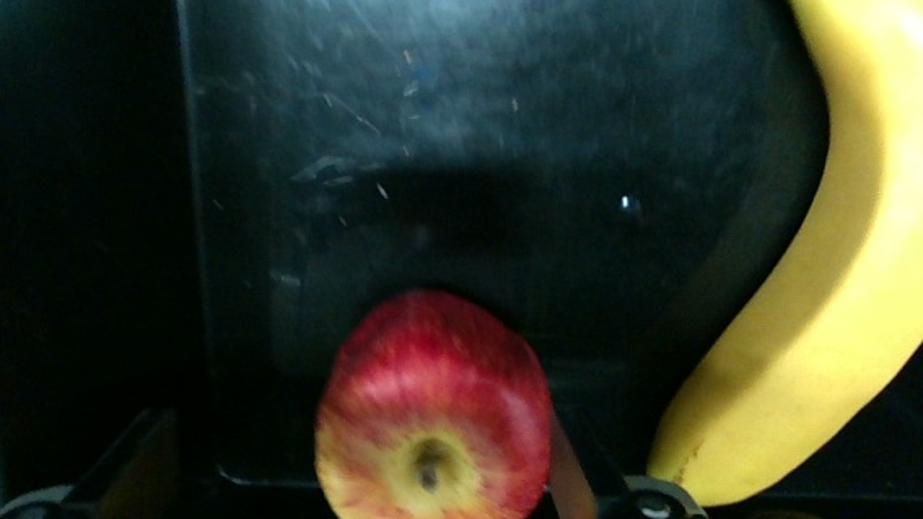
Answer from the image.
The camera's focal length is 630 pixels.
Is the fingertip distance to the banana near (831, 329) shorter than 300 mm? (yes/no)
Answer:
yes
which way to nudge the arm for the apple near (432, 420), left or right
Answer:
My answer: right.
